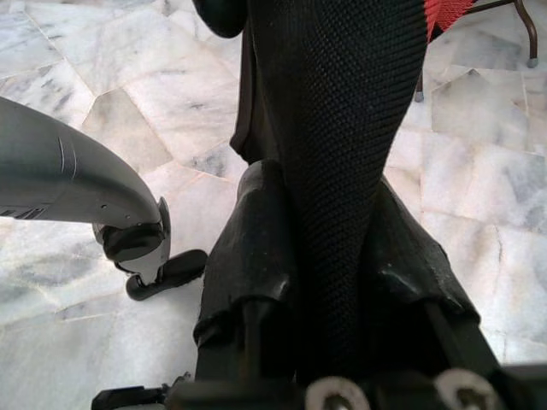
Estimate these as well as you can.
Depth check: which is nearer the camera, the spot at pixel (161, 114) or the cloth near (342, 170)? cloth near (342, 170)
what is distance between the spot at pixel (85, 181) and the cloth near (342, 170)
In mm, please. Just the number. 321
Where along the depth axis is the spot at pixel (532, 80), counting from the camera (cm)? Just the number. 104.3
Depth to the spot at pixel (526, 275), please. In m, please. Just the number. 0.811
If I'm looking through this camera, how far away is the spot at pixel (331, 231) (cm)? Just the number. 5.9
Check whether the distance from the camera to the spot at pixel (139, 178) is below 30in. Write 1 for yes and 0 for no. 1
